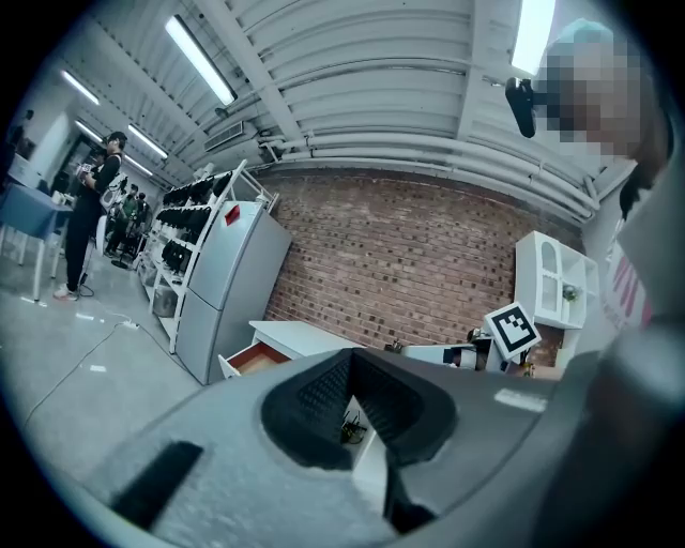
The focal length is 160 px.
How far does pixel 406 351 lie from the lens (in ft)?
0.73

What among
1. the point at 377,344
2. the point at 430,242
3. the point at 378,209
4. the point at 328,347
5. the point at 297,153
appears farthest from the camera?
the point at 297,153

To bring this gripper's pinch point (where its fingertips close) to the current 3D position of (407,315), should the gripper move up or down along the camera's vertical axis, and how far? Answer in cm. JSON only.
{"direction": "down", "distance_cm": 31.7}

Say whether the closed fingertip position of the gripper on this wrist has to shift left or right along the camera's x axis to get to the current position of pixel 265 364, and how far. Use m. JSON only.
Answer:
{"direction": "left", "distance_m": 0.505}

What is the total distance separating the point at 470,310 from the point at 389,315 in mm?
667

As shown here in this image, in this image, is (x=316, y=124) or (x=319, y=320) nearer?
(x=319, y=320)

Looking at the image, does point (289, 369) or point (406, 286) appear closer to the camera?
point (289, 369)

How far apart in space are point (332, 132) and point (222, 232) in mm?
1774

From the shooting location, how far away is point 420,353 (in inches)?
8.17

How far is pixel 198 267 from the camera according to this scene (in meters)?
1.09

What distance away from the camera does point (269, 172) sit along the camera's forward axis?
2203mm

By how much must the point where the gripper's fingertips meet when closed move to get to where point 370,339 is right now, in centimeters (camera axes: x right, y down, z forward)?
(18.4, 51.9, 111.4)

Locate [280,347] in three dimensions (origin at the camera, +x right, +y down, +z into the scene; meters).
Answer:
(-0.357, 0.427, 0.788)

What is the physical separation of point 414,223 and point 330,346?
125.0 cm

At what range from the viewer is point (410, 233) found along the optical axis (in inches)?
54.32

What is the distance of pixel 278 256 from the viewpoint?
4.836 feet

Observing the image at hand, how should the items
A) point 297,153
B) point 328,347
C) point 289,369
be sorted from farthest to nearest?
point 297,153, point 328,347, point 289,369

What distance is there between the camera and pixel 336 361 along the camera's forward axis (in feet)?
0.30

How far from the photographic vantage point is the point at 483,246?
3.863 ft

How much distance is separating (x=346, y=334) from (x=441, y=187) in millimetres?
1703

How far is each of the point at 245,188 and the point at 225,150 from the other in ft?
4.56

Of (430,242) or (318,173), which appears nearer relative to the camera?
(430,242)

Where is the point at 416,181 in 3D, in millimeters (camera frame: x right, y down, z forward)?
(742, -928, 1517)

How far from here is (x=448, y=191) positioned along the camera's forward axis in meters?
1.40

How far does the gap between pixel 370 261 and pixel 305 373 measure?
1352mm

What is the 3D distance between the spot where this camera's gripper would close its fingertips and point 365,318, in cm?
123.3

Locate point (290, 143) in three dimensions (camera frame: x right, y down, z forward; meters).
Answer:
(-0.663, -1.470, 1.566)
